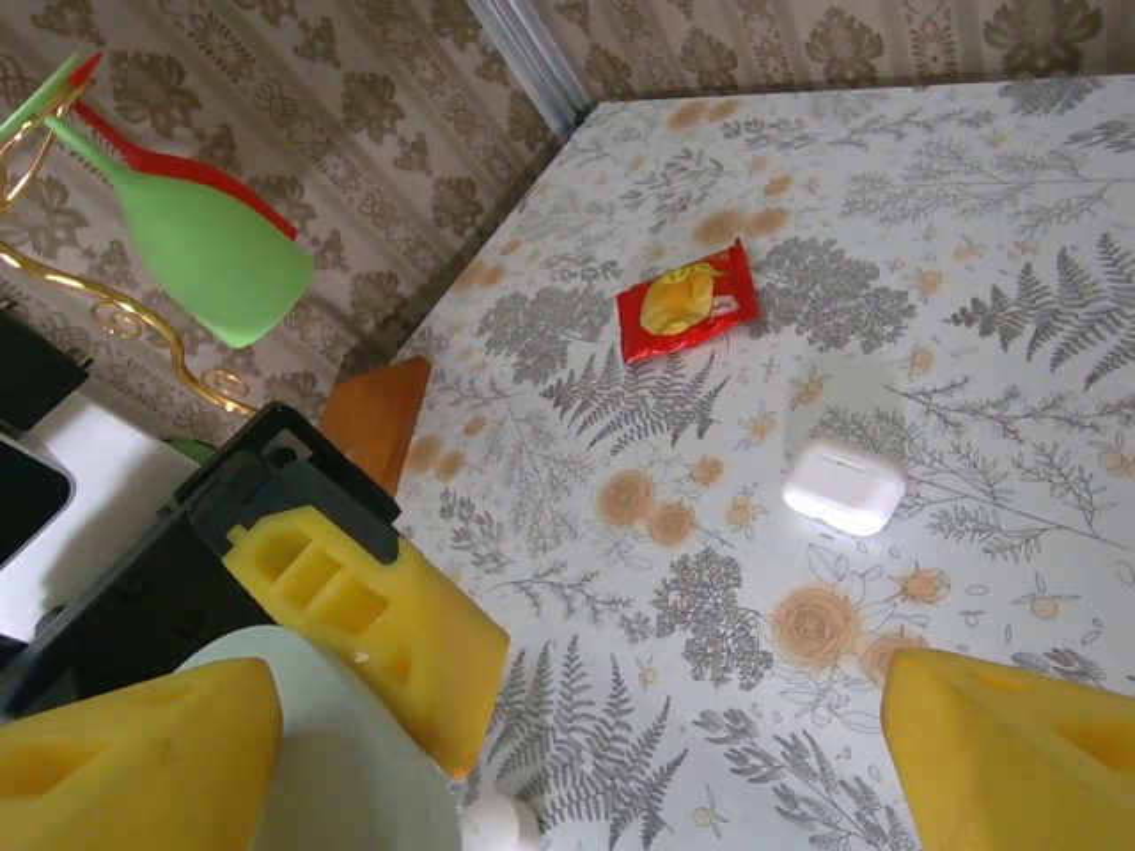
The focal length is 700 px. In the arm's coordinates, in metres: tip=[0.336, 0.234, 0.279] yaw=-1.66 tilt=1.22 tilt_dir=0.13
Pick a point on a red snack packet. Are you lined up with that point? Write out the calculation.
Red snack packet: at (688, 298)
Spot straight below the gripper: below the picture
Error right in the picture ≈ -0.040 m
Error up in the picture ≈ 0.356 m
Picture right, in the arm's axes = (cos(yaw), sin(yaw)) = (cos(-1.66), sin(-1.66)) = (-0.089, -0.996)
Picture up, in the arm's axes = (-sin(yaw), cos(yaw)) = (0.996, -0.089)
Move = error right * picture right + error up * picture up = -0.040 * (-0.089, -0.996) + 0.356 * (0.996, -0.089) = (0.358, 0.008) m
Target = tip + move = (0.336, 0.234) + (0.358, 0.008) = (0.694, 0.242) m
Distance to move = sqrt(0.358^2 + 0.008^2) = 0.358 m
Lined up (within 0.02 m)? 0.358 >= 0.02, so no
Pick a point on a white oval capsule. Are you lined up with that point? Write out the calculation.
White oval capsule: at (846, 490)
Spot straight below the gripper: below the picture
Error right in the picture ≈ 0.021 m
Error up in the picture ≈ 0.169 m
Picture right, in the arm's axes = (cos(yaw), sin(yaw)) = (cos(-1.66), sin(-1.66)) = (-0.089, -0.996)
Picture up, in the arm's axes = (-sin(yaw), cos(yaw)) = (0.996, -0.089)
Move = error right * picture right + error up * picture up = 0.021 * (-0.089, -0.996) + 0.169 * (0.996, -0.089) = (0.166, -0.036) m
Target = tip + move = (0.336, 0.234) + (0.166, -0.036) = (0.502, 0.198) m
Distance to move = sqrt(0.166^2 + (-0.036)^2) = 0.170 m
Lined up (within 0.02 m)? 0.170 >= 0.02, so no
